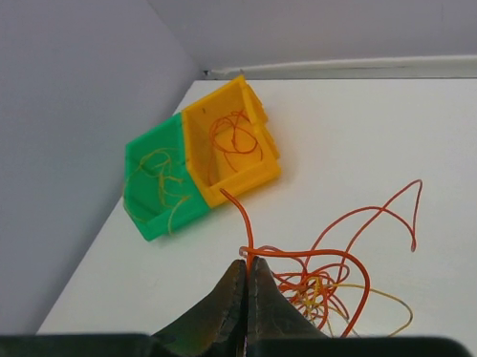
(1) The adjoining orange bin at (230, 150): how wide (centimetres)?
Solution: I'd put it at 12.6 centimetres.
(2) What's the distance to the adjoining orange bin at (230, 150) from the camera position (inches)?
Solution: That's 24.7 inches.
